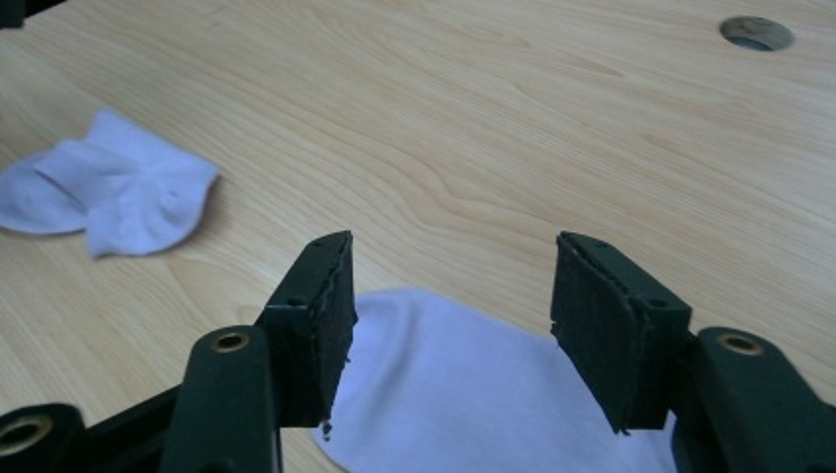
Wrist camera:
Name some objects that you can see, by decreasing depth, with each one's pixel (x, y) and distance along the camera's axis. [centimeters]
white sock: [137, 192], 24.8 cm
white sock: [430, 383], 17.8 cm

